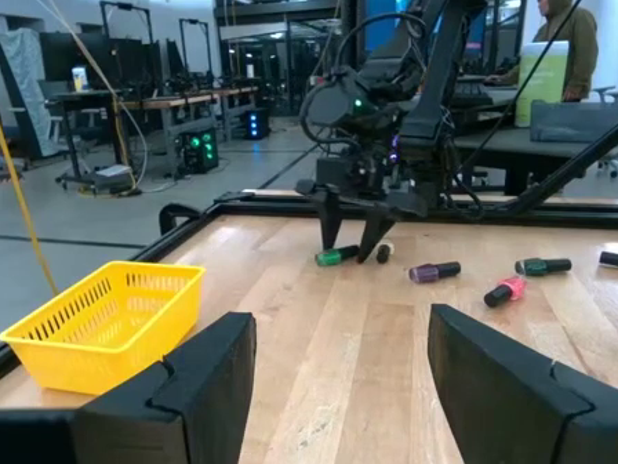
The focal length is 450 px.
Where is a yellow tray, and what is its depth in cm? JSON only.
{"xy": [119, 319], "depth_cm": 46.4}
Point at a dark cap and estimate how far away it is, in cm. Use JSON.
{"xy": [613, 258], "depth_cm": 54.4}
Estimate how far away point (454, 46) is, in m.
0.614
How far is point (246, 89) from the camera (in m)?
5.277
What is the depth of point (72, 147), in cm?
443.7
